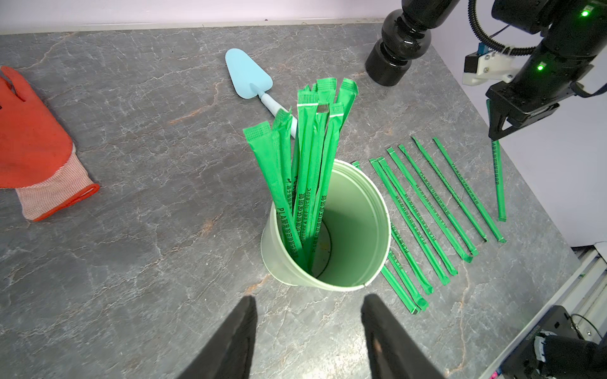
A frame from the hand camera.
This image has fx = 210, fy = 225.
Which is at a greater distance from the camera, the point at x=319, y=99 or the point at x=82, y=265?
the point at x=82, y=265
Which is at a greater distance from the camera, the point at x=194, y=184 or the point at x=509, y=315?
the point at x=509, y=315
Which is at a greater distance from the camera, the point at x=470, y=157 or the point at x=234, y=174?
the point at x=470, y=157
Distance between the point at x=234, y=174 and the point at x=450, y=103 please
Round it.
0.55 meters
